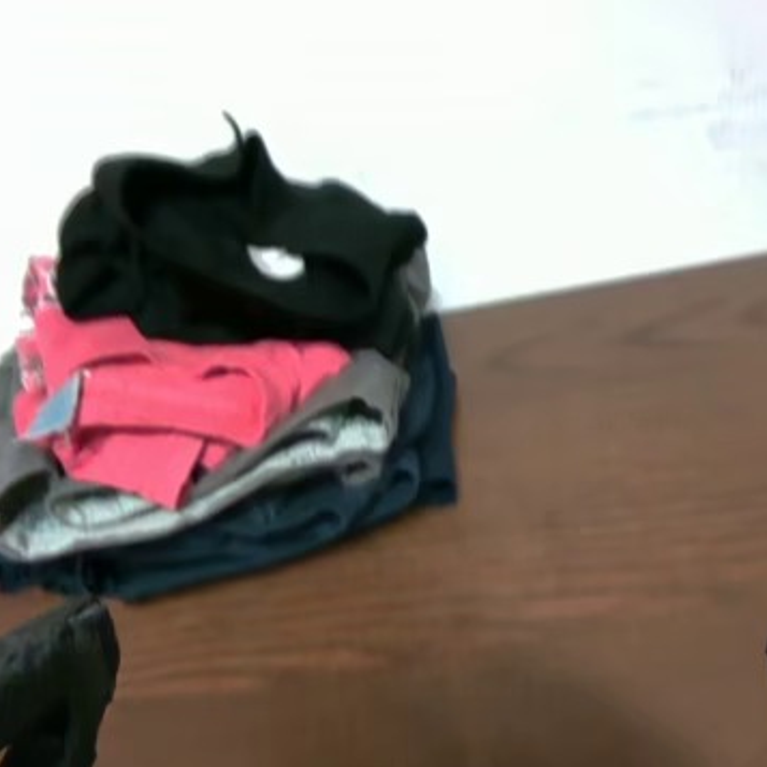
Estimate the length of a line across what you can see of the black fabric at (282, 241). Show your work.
Physical span ≈ 20.6 cm
Endpoints: (61, 229), (415, 249)
Apparent span = sqrt((415 - 61)^2 + (249 - 229)^2) = 355 px
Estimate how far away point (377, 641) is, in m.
0.353
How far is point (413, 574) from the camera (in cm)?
38.5
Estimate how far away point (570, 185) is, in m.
0.580
